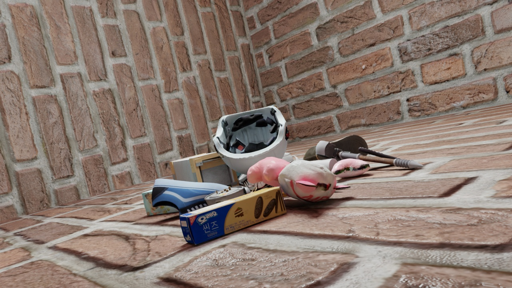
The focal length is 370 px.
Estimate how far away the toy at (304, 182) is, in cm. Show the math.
Opposite edges: (254, 164), (349, 187)
Physical size parallel to the image plane ≈ 21.5 cm
Apparent size = √((349 − 254)² + (187 − 164)²) = 98 px
Depth = focal length × physical size / apparent size = 370 × 21.5 / 98 = 81.2 cm
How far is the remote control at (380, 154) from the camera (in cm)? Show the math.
Opposite edges: (358, 147), (396, 158)
Physical size parallel to the image plane ≈ 11.1 cm
Apparent size = √((396 − 358)² + (158 − 147)²) = 40 px
Depth = focal length × physical size / apparent size = 370 × 11.1 / 40 = 102.7 cm
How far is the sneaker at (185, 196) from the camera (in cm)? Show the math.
Opposite edges: (154, 182), (227, 188)
Physical size parallel to the image plane ≈ 20.2 cm
Apparent size = √((227 − 154)² + (188 − 182)²) = 73 px
Depth = focal length × physical size / apparent size = 370 × 20.2 / 73 = 102.4 cm
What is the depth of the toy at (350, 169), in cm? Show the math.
Opposite edges: (331, 170), (369, 165)
Physical size parallel to the image plane ≈ 10.5 cm
Apparent size = √((369 − 331)² + (170 − 165)²) = 38 px
Depth = focal length × physical size / apparent size = 370 × 10.5 / 38 = 102.2 cm
